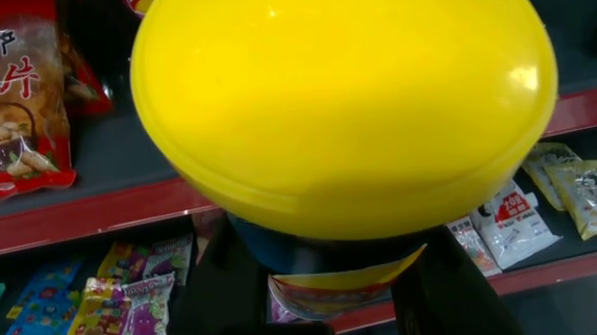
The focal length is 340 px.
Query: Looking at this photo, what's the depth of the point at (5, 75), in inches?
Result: 14.1
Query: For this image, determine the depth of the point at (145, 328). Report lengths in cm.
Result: 61.7
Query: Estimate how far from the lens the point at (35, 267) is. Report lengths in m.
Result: 0.754
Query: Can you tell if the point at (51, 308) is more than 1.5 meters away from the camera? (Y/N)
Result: N
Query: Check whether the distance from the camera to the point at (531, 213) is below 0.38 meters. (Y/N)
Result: N
